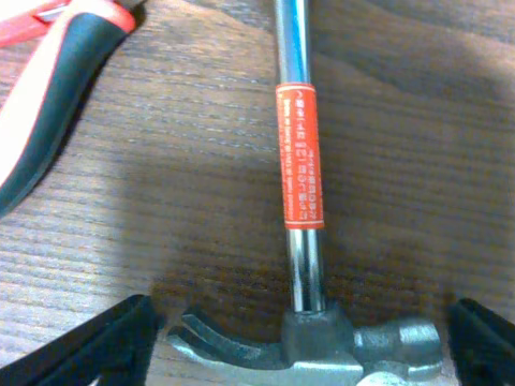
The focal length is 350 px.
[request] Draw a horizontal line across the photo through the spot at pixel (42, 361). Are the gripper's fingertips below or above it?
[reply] Above
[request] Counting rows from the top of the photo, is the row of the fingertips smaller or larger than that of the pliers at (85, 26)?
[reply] Larger
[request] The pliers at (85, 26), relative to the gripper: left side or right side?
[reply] Left
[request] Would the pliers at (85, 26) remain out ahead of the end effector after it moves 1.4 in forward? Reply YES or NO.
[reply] NO
